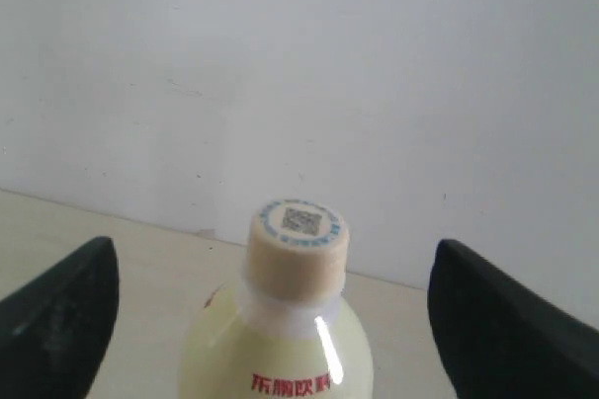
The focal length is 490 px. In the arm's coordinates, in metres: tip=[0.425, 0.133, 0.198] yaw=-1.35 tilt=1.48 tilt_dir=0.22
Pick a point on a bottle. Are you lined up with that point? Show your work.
Bottle: pixel (283, 351)
Spot straight below the gripper: (265, 370)
Error right in the picture ≈ 0.005 m
Error up in the picture ≈ 0.004 m
Picture right, in the arm's axes = (cos(yaw), sin(yaw)) = (cos(-1.35), sin(-1.35)) = (0.219, -0.976)
Picture up, in the arm's axes = (-sin(yaw), cos(yaw)) = (0.976, 0.219)
Move = error right * picture right + error up * picture up = 0.005 * (0.219, -0.976) + 0.004 * (0.976, 0.219) = (0.005, -0.004) m
Target = tip + move = (0.425, 0.133) + (0.005, -0.004) = (0.430, 0.129) m
Distance to move = sqrt(0.005^2 + (-0.004)^2) = 0.006 m
Lined up (within 0.02 m)? 0.006 < 0.02, so yes
